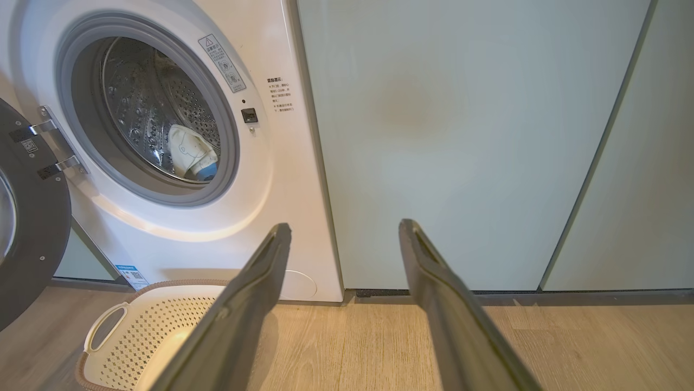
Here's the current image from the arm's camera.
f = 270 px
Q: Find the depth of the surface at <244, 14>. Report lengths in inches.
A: Close to 13.0 inches.
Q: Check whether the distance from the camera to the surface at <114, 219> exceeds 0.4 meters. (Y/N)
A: Y
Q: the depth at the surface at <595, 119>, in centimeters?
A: Estimated at 35.7 centimeters.
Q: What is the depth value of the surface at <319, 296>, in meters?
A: Around 0.646 meters.
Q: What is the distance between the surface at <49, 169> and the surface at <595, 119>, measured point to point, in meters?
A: 0.921 meters
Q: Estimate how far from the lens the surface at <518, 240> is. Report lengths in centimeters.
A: I'd estimate 48.6 centimeters.
